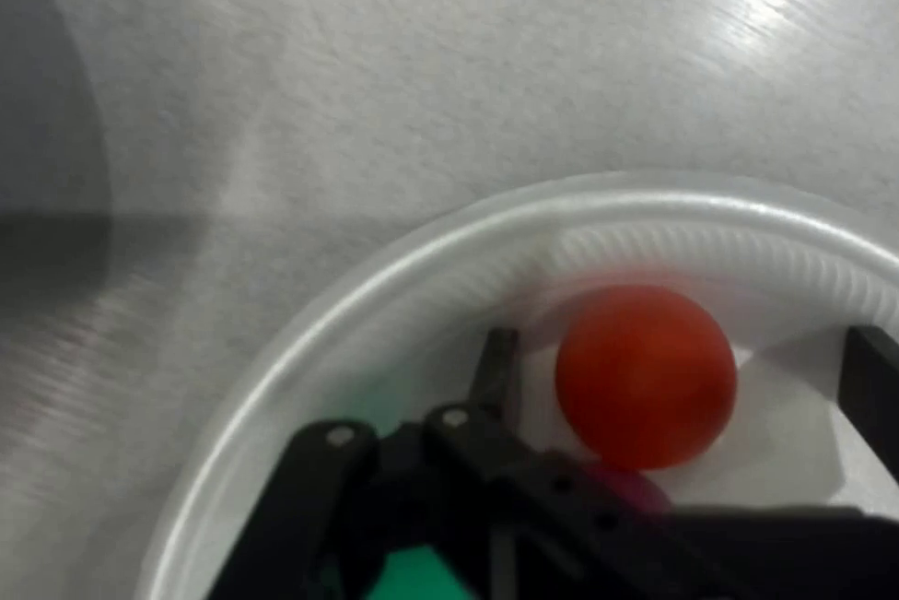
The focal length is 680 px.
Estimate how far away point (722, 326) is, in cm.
16.8
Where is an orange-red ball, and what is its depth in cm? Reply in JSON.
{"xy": [646, 377], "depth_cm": 14.8}
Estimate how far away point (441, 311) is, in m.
0.145
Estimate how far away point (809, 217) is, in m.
0.150
